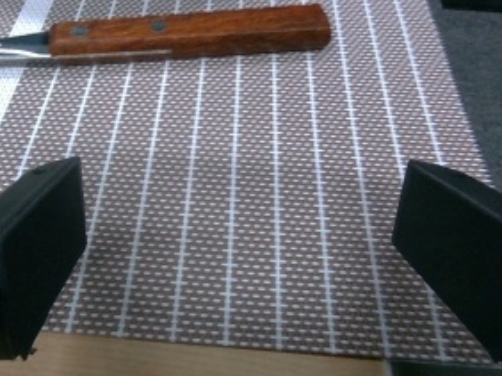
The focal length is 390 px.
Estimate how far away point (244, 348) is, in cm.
9.3
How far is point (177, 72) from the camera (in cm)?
13.8
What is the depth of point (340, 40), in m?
0.148
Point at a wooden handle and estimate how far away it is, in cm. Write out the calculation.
Position in the image: (218, 32)
Edge pixels: (50, 45), (329, 25)
Apparent size = sqrt((329 - 50)**2 + (45 - 25)**2) = 280 px
Real size ~ 10.0 cm
Distance from the camera = focal length * real size / apparent size = 390 * 10.0 / 280 = 13.9 cm
